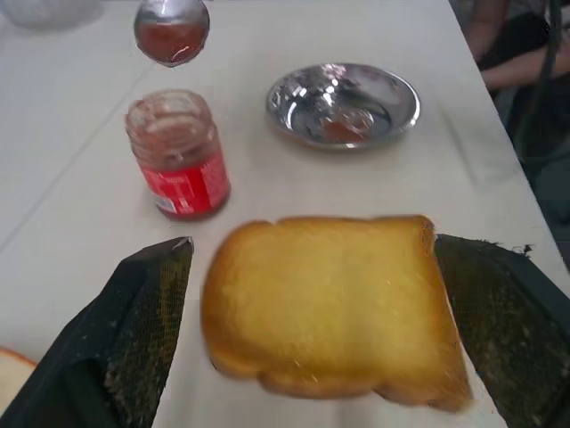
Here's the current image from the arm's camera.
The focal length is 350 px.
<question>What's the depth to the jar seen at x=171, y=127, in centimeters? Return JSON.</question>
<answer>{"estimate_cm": 22.6}</answer>
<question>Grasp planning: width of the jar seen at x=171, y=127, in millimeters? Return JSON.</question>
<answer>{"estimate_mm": 55}</answer>
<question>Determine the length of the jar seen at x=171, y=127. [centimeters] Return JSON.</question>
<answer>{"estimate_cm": 9.1}</answer>
